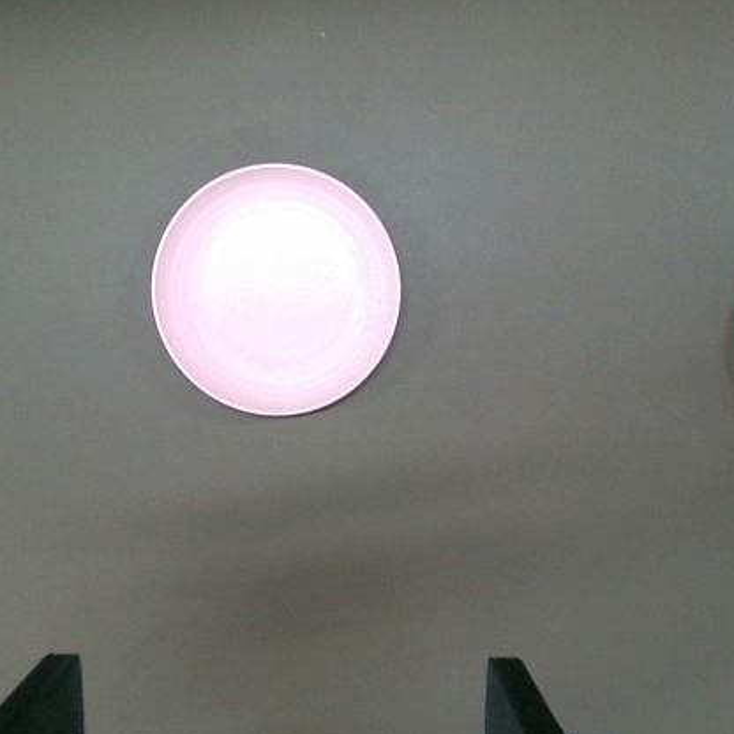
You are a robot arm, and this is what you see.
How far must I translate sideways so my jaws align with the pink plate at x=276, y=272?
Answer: Best guess: 3.4cm left.
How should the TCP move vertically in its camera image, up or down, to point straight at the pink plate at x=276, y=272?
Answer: Head up to aim at the pink plate at x=276, y=272.
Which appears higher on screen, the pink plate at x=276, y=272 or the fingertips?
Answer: In the picture, the pink plate at x=276, y=272 appears higher than the fingertips.
